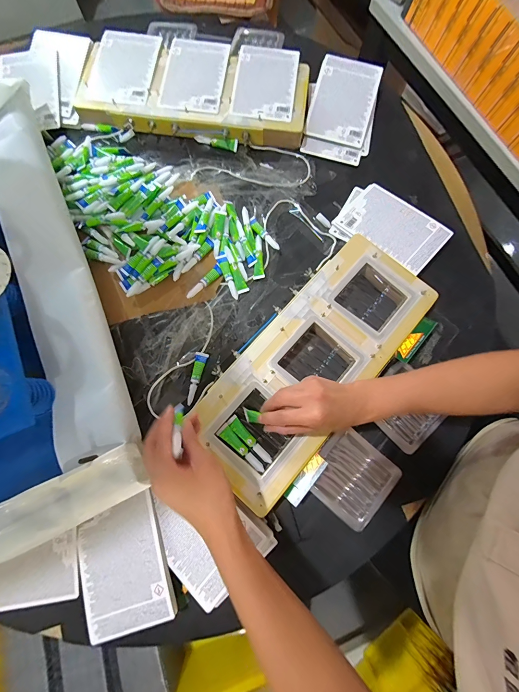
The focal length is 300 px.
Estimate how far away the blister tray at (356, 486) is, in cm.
41.7
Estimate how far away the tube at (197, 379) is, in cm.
46.3
